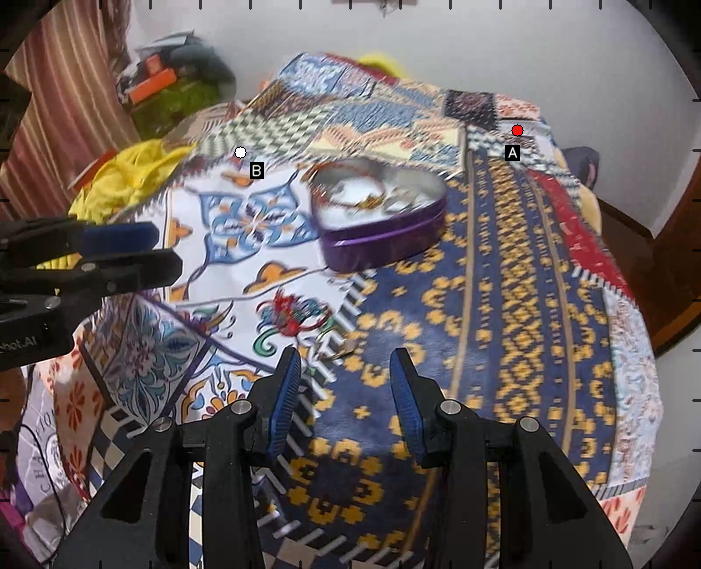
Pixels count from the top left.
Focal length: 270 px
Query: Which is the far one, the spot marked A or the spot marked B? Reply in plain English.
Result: Of the spot marked A and the spot marked B, the one sitting further away is the spot marked A.
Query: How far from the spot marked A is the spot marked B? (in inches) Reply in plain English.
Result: The actual distance between the spot marked B and the spot marked A is close to 23.8 inches.
